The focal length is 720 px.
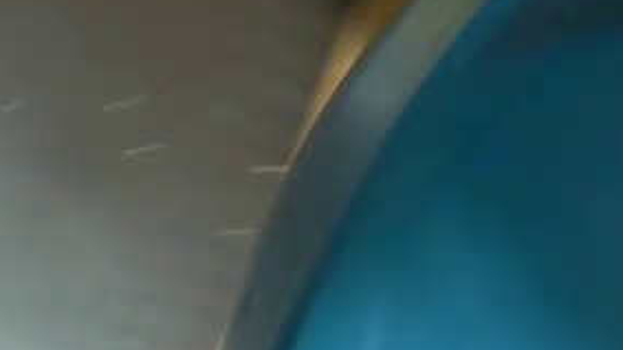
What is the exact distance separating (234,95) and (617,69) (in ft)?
0.748

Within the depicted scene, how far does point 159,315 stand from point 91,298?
0.035 meters

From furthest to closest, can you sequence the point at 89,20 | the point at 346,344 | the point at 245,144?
the point at 245,144
the point at 89,20
the point at 346,344

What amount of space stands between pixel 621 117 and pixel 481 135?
0.028 m

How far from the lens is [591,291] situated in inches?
5.90

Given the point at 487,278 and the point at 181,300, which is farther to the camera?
the point at 181,300

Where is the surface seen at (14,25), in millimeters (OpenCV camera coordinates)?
(-133, -68, 314)

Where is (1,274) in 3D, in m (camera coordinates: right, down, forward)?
(-0.146, 0.046, 0.318)

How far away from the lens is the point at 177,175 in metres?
0.341

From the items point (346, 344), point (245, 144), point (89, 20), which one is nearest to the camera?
point (346, 344)

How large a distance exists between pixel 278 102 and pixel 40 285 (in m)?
0.145

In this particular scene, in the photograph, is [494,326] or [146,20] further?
[146,20]

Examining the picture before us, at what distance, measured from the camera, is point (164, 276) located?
34.2 centimetres

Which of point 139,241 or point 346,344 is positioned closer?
point 346,344

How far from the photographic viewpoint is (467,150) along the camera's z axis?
0.438ft

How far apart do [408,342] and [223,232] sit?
8.83 inches

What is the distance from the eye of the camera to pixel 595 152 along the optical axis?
0.471 ft

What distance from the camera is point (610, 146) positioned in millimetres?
144

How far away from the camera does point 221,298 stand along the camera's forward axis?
1.151ft

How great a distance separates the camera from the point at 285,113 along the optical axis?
0.356 metres

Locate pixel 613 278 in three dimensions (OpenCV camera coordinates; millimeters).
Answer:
(59, 21, 151)

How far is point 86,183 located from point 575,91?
243mm

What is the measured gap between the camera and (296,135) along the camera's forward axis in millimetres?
358
